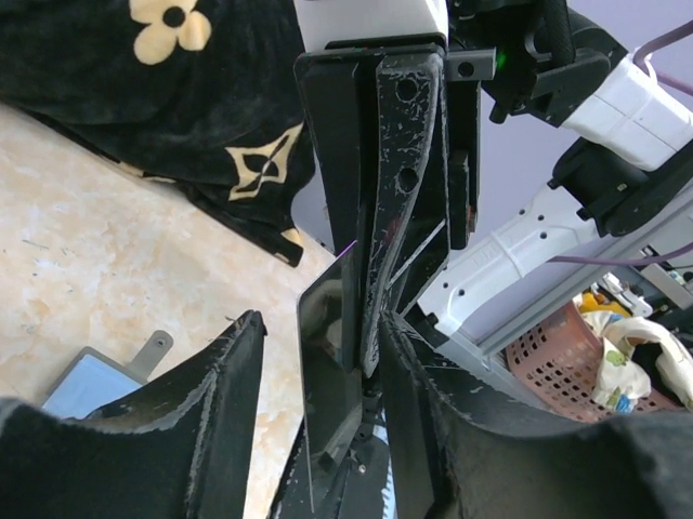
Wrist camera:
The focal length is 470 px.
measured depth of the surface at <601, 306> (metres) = 0.908
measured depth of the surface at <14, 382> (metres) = 0.351
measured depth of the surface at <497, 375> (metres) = 0.899
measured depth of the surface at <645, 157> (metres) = 0.419
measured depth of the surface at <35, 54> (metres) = 0.482
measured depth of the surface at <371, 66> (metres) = 0.178
